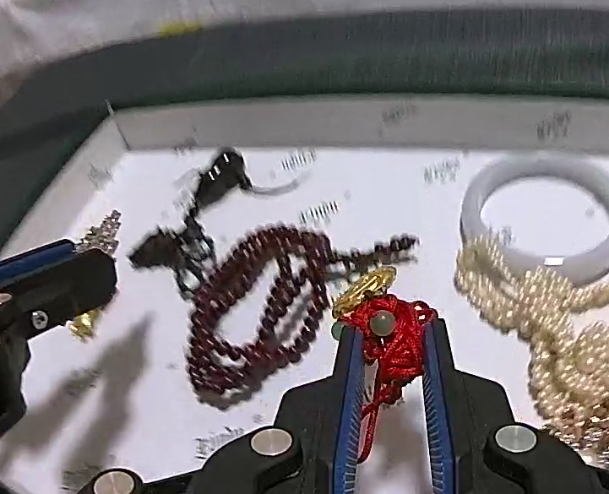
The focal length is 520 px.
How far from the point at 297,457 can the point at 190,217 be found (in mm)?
174

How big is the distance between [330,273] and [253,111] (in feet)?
0.338

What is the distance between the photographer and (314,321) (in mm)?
185

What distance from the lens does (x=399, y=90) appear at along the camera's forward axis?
224 millimetres

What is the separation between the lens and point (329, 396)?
0.315ft

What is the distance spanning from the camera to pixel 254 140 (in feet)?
0.880

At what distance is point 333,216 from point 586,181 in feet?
0.358

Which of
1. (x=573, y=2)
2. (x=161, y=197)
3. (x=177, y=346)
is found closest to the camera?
(x=177, y=346)

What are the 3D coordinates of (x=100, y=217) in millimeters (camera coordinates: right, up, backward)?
(-112, 14, -268)

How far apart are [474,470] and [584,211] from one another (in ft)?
0.492

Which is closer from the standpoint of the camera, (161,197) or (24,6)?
(161,197)

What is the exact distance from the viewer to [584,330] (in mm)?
151

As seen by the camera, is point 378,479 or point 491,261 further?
point 491,261

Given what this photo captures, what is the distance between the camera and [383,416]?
0.513ft

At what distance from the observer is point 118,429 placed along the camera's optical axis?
0.177 meters

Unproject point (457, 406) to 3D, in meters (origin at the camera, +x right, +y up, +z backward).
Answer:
(0.027, -0.029, -0.088)

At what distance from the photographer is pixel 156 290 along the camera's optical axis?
22.0 centimetres

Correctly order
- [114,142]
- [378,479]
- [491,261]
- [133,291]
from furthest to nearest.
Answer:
[114,142]
[133,291]
[491,261]
[378,479]

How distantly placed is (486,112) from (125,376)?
18.9 centimetres

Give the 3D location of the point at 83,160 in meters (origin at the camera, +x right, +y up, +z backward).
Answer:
(-0.128, 0.047, -0.276)

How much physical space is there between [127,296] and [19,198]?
160 mm

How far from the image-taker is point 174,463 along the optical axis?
163mm

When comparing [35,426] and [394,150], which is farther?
[394,150]
